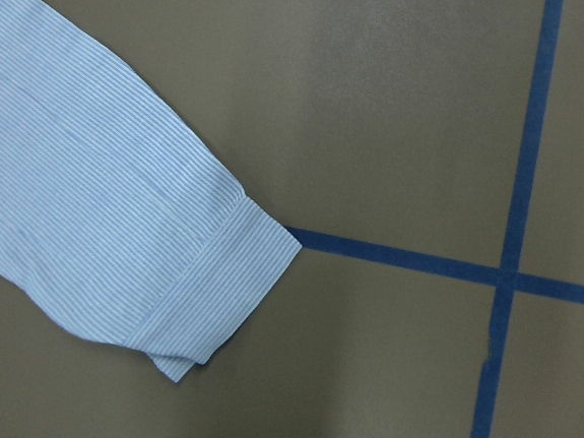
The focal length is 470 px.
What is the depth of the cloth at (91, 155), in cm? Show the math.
Actual size ≈ 14.1 cm
Edge pixels: (1, 274), (145, 84)
Apparent size = √((145 - 1)² + (274 - 84)²) = 238 px
Distance from the camera = focal length · actual size / apparent size = 470 · 14.1 / 238 = 27.8 cm
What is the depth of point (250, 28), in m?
0.276
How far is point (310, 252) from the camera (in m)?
0.265
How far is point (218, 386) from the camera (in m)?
0.263
